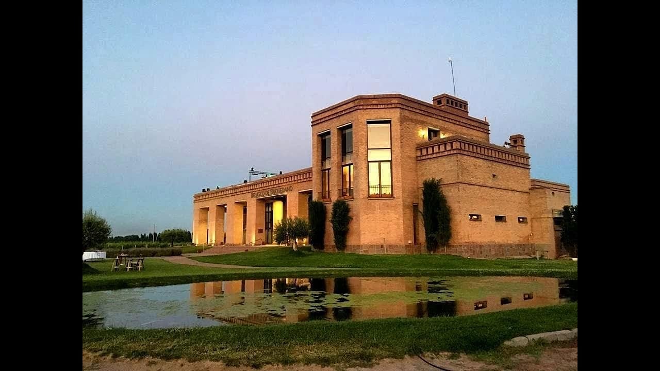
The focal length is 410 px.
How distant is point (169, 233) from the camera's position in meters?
55.4

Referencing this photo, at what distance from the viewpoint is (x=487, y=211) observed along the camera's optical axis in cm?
3186

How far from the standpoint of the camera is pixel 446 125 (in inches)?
1416

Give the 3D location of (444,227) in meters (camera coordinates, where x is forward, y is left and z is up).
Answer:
(29.66, -8.27, -3.04)

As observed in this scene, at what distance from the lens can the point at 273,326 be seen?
7711 millimetres

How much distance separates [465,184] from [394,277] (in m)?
14.7

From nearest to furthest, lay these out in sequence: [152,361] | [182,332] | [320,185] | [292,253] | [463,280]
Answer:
[152,361], [182,332], [463,280], [292,253], [320,185]

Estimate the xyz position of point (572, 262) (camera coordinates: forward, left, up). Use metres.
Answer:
(27.02, -16.01, -5.09)

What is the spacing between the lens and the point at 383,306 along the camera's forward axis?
35.2 ft

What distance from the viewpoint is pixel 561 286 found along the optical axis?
47.3 feet

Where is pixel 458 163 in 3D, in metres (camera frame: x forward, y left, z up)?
(30.33, -9.49, 1.66)

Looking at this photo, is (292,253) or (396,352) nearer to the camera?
(396,352)

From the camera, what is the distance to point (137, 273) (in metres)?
20.3

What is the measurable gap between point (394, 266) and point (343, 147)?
48.3 feet

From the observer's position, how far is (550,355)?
5.95 metres

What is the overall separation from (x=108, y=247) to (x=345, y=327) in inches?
2095

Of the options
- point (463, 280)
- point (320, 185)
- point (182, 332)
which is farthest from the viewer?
point (320, 185)

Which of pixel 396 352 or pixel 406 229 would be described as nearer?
pixel 396 352

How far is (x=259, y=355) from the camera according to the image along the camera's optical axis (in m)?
5.94

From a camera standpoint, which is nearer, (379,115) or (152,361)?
(152,361)

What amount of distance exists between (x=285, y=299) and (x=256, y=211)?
37837mm

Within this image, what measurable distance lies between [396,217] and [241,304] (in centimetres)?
2155

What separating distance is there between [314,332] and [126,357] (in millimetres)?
2965
